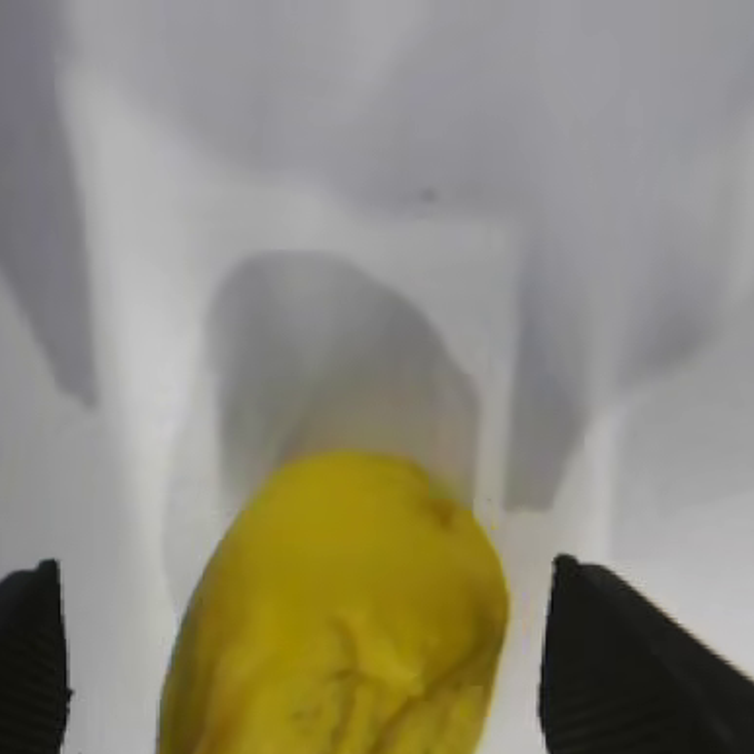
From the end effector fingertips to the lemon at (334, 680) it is 1 cm.
